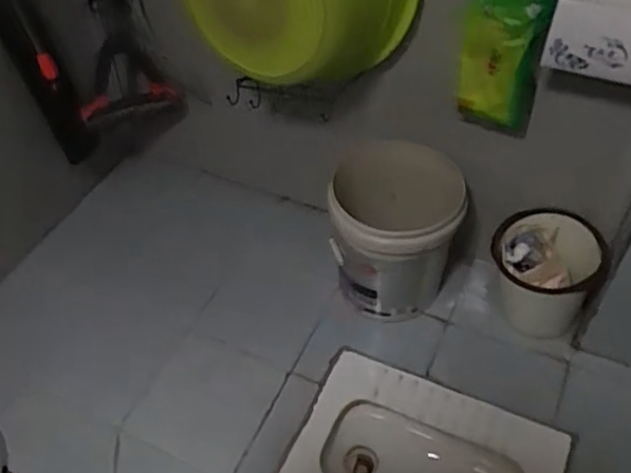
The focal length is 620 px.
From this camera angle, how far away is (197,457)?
1410mm

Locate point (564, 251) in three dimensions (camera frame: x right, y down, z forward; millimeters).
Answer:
(596, 37, 1494)

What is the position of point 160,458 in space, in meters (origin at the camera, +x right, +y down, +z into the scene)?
(-0.353, 0.505, 1.410)

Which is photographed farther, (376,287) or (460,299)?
(460,299)

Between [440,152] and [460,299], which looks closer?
[440,152]

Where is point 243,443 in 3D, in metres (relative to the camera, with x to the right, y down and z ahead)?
(-0.166, 0.480, 1.438)

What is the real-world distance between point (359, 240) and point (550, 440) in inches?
24.51

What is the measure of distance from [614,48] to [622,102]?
154 millimetres

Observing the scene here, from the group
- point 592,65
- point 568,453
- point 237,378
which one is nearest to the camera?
point 592,65

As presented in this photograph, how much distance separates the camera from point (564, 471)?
1.367m

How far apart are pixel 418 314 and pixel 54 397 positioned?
3.057 feet

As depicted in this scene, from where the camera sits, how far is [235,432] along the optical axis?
1467 millimetres

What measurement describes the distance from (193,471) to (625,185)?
115.7cm

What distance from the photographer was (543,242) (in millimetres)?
1515

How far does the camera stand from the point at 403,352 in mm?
1550

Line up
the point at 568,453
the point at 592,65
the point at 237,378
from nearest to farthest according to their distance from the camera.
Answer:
the point at 592,65 < the point at 568,453 < the point at 237,378

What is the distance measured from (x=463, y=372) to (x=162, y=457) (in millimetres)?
734

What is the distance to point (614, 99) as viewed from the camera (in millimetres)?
1195

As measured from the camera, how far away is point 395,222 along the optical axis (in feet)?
5.497

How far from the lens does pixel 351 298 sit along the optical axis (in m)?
1.622

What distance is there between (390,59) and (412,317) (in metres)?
0.646

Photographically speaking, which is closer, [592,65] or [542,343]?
[592,65]

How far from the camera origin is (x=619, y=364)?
1.507 m
